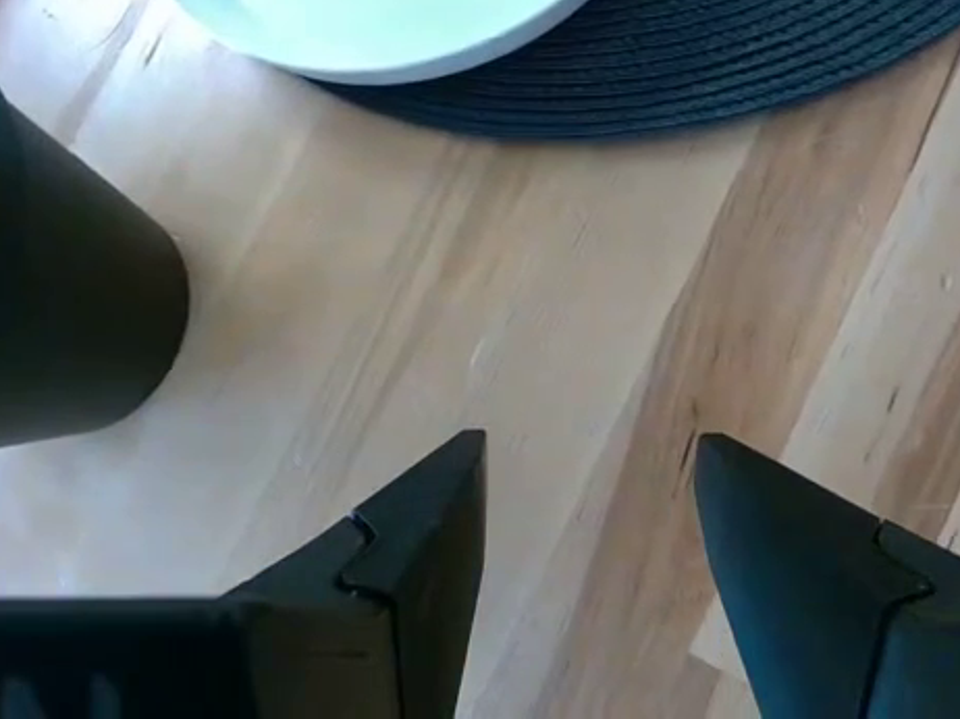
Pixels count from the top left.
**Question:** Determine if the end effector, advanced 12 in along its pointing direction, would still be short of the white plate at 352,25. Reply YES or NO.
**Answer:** NO

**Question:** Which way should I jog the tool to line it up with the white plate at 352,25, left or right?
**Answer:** left

